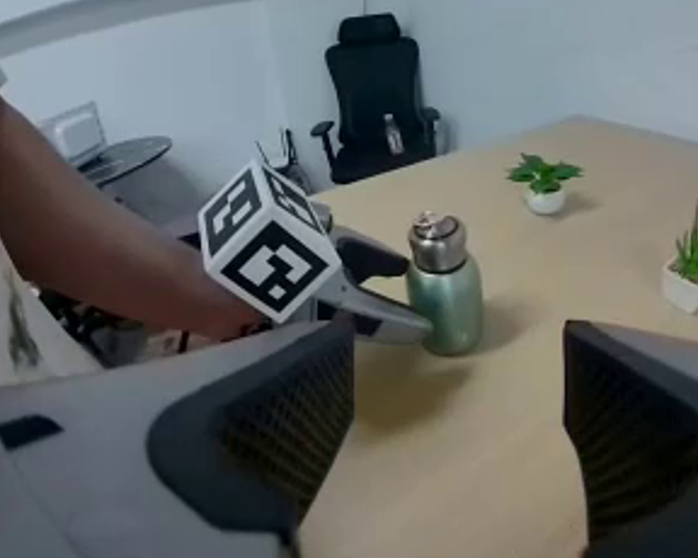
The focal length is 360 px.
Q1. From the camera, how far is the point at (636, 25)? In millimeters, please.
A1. 610 mm

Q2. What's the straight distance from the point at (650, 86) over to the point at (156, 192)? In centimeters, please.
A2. 250.3 cm

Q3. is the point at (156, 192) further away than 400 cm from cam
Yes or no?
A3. no

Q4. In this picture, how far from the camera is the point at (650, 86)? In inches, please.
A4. 26.1 in

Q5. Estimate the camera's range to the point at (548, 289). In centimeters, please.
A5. 42.3 cm

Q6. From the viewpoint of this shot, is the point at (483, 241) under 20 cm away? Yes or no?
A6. no

